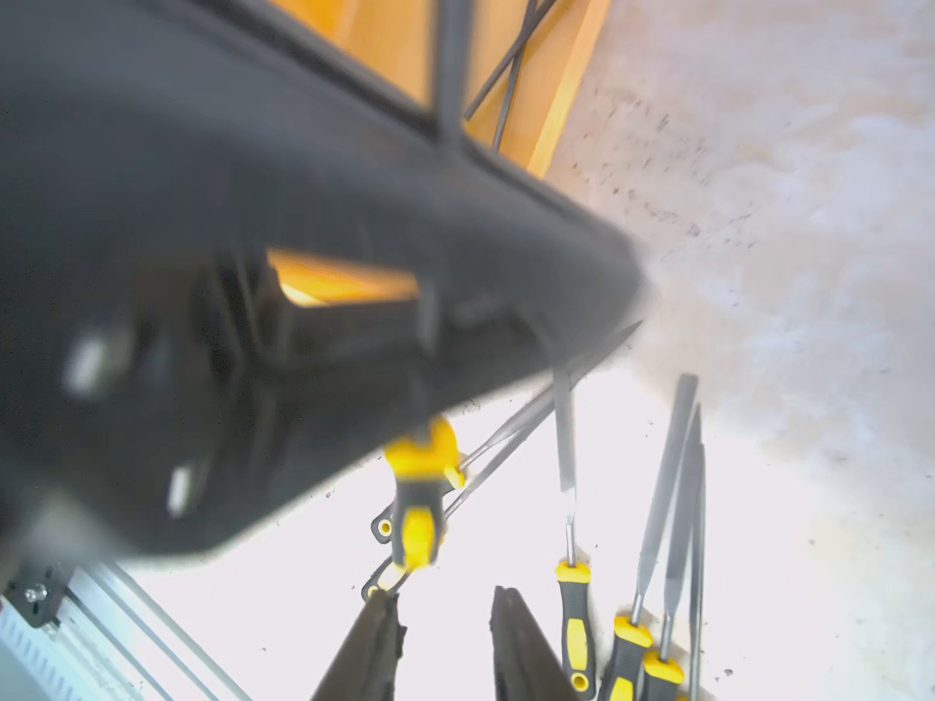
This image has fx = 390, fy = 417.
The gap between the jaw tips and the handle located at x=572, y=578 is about 13.1 cm.
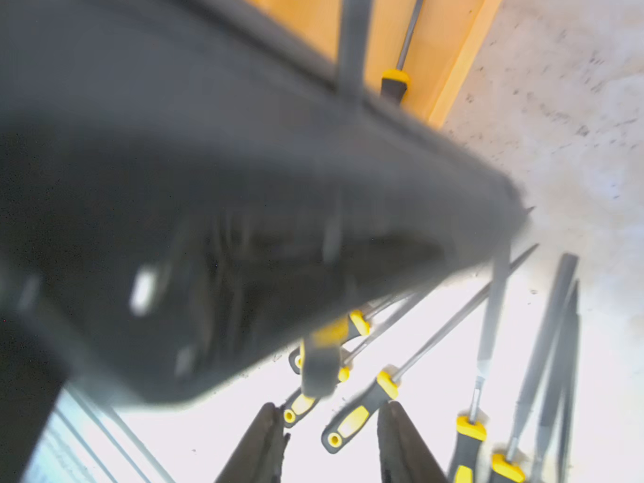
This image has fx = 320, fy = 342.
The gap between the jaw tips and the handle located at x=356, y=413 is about 13.3 cm.
